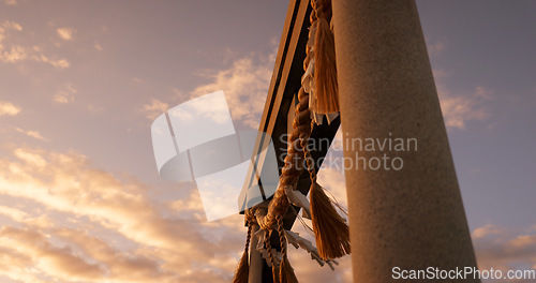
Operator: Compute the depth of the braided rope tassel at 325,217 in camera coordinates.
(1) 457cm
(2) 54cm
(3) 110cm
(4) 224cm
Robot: 4
